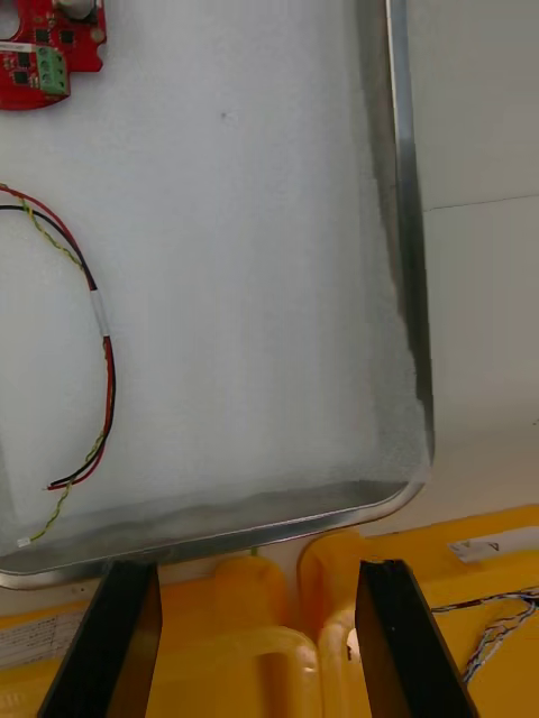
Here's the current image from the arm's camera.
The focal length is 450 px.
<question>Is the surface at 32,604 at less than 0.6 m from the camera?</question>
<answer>yes</answer>
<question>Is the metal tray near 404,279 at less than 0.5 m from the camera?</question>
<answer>yes</answer>
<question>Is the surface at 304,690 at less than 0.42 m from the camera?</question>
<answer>yes</answer>
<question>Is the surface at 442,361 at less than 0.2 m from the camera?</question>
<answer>no</answer>
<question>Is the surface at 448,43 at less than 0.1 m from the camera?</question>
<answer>no</answer>
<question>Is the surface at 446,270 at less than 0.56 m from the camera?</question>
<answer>yes</answer>
